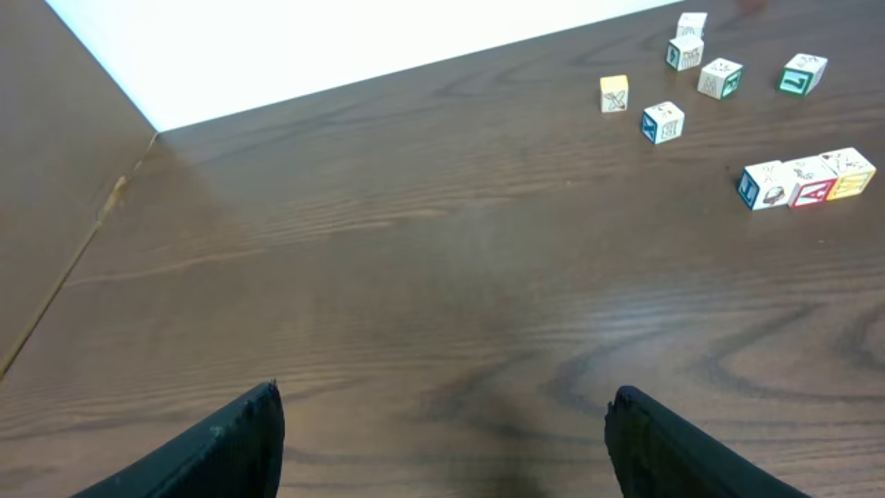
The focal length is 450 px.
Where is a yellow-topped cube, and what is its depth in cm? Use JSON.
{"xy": [613, 85], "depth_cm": 52.4}
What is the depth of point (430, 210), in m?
0.51
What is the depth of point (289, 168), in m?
0.63
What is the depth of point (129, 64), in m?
0.69
